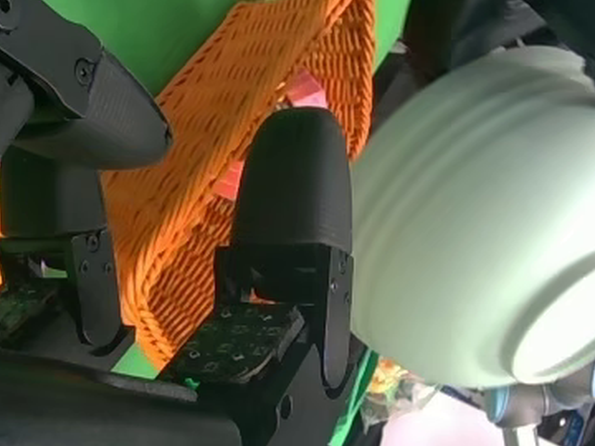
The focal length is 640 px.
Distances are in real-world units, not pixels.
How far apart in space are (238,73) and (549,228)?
198 mm

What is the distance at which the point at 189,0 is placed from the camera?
40.9 cm

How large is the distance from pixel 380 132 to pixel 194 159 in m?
0.101

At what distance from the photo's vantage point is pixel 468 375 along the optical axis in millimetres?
356

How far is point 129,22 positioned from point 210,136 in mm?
79

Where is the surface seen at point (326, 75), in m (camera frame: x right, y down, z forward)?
(0.022, -0.116, 0.522)

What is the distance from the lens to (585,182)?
31.2 cm

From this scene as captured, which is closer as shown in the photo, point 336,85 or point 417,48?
point 417,48

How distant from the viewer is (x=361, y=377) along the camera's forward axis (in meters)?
1.022

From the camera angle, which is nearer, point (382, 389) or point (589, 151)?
point (589, 151)

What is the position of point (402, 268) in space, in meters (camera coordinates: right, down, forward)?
(0.053, 0.023, 0.330)

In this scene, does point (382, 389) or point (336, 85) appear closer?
point (336, 85)

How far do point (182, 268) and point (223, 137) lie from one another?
156mm

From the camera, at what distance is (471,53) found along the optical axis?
0.345 metres

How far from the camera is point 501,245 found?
0.312 metres

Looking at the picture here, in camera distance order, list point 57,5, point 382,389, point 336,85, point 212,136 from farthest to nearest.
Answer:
point 382,389 → point 336,85 → point 212,136 → point 57,5

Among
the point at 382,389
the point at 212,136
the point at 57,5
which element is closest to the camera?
the point at 57,5

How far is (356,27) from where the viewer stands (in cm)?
47.7

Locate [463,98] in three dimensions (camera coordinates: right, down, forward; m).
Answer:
(0.082, -0.061, 0.331)

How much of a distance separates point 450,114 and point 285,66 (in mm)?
102

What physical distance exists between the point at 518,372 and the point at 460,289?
6.8 centimetres

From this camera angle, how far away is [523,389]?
1.452 metres

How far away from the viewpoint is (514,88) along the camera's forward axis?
329mm
